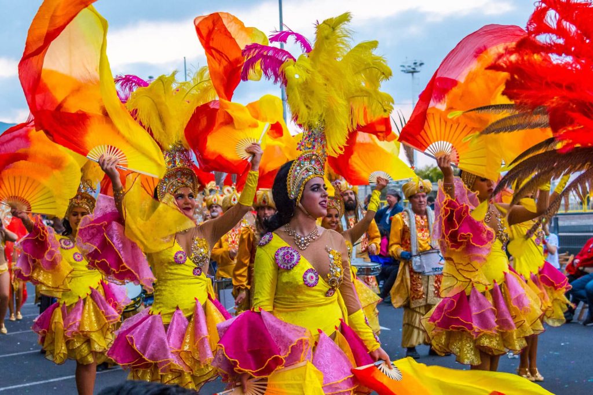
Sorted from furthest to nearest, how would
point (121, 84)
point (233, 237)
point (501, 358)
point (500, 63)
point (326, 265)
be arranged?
point (233, 237)
point (501, 358)
point (121, 84)
point (326, 265)
point (500, 63)

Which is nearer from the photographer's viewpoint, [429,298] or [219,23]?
[219,23]

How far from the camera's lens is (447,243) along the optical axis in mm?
5371

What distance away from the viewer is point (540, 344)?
825 cm

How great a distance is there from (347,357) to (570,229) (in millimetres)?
10491

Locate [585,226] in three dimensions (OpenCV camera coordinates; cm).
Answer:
(529, 54, 1228)

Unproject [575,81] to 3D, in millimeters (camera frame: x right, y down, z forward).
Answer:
(1067, -445, 2559)

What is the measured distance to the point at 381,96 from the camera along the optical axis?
4230 mm

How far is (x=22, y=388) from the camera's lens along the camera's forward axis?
273 inches

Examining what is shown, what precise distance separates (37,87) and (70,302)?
2.71 m

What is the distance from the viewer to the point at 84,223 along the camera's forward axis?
4586 millimetres

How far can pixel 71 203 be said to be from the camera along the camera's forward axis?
5996 millimetres

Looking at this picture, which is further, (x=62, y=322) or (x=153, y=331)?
(x=62, y=322)

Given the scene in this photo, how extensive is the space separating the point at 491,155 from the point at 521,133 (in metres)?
0.23

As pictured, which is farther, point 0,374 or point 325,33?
point 0,374

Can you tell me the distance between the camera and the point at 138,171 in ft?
14.0

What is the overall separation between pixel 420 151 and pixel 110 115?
2.05m

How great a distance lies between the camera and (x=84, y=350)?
19.2ft

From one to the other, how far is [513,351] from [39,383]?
4.85m

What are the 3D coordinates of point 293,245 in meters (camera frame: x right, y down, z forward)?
(-0.02, 0.27, 3.74)

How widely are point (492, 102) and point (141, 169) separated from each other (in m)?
2.21

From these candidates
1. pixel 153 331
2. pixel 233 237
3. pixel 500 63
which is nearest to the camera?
pixel 500 63

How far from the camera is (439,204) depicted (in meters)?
5.30
